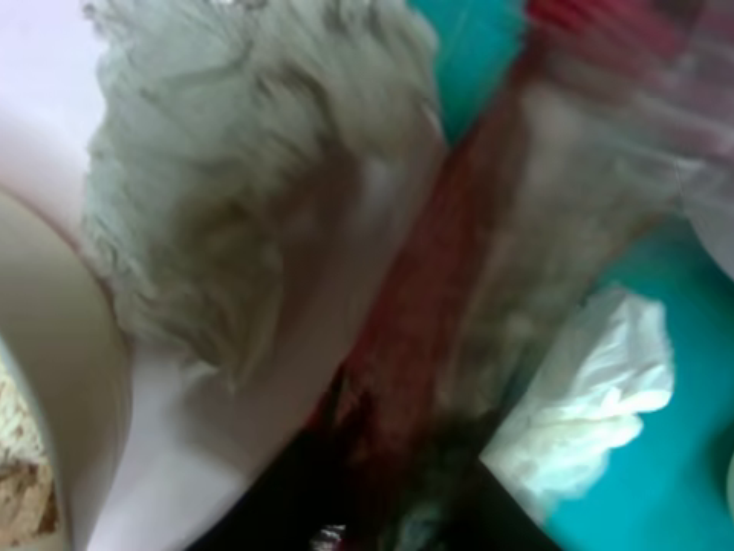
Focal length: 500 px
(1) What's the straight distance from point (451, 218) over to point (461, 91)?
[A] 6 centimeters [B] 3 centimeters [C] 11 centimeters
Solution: [B] 3 centimeters
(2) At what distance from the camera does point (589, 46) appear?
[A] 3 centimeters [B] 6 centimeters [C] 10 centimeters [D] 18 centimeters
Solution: [C] 10 centimeters
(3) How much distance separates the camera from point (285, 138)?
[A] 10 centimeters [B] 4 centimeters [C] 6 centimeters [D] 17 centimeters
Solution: [A] 10 centimeters
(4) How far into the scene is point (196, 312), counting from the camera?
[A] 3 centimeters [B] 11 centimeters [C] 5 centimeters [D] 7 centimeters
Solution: [B] 11 centimeters
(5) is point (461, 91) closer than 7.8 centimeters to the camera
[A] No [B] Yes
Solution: [A] No
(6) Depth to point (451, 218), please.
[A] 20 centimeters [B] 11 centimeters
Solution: [B] 11 centimeters
